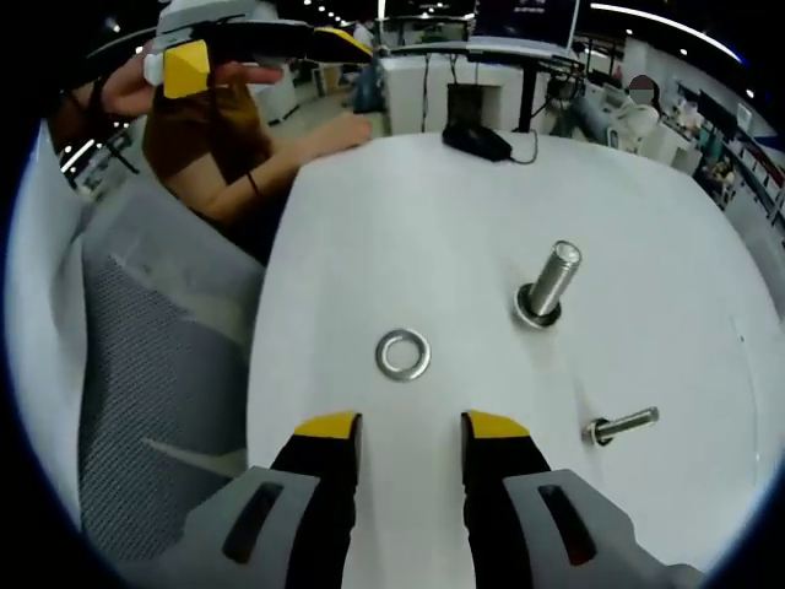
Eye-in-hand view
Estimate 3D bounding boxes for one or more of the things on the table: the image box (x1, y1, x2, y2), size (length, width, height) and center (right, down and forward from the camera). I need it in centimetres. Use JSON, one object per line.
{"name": "silver metal bolt", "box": [515, 241, 581, 329], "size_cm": [3.3, 2.3, 6.7], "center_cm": [9.5, -0.1, 14.2]}

